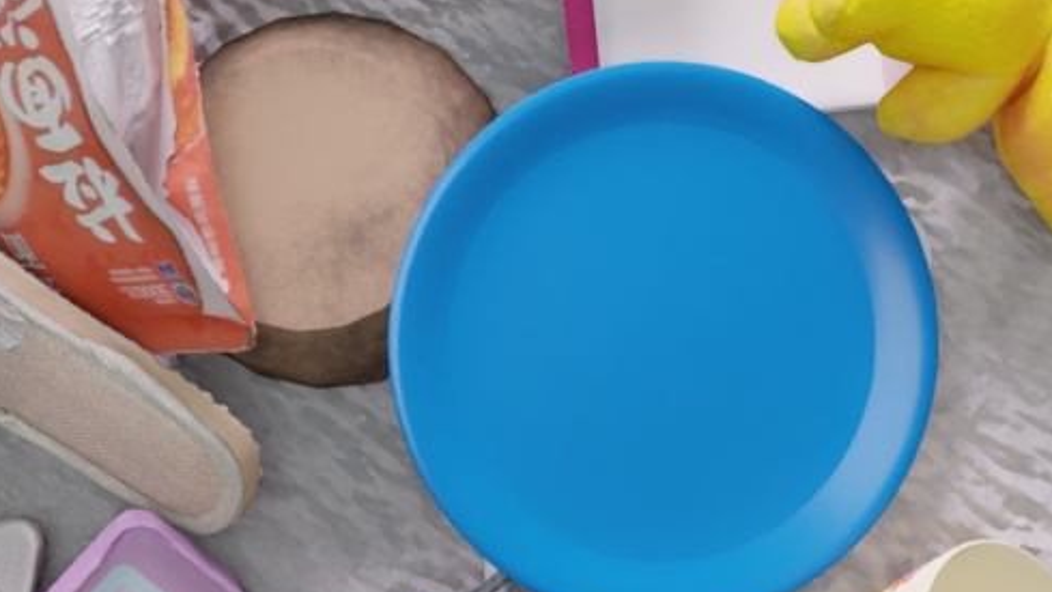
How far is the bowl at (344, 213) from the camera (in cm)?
82.8
